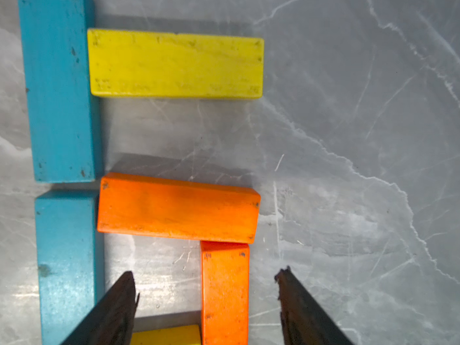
Operator: would 10 centimetres of forward travel leave the gripper short of the yellow block near [141, 63]
Robot: no
Operator: would 8.2 centimetres of forward travel leave the gripper short of the orange bar near [150, 207]
Robot: no
Operator: In which lateral direction, left or right, does the yellow block near [141, 63] sit relative to the gripper?
Robot: left
Operator: Is the robot's tool lined up with the orange bar near [150, 207], allowing 4.7 centimetres of error?
Robot: yes
